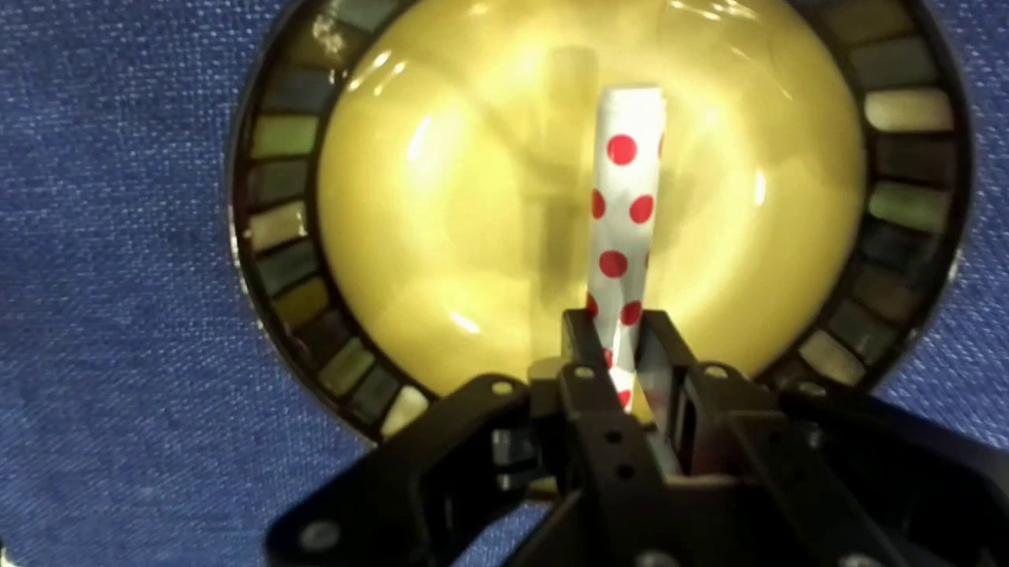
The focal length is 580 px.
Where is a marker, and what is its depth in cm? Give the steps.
Pixel: (615, 231)
Edge pixels: (590, 243), (648, 249)
Apparent span = sqrt((648 - 590)^2 + (249 - 243)^2) = 58 px
Real span ≈ 1.6 cm
Depth = focal length * real span / apparent span = 580 * 1.6 / 58 = 16.0 cm
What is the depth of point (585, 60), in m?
0.171
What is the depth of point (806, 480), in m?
0.087
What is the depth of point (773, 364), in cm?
20.7
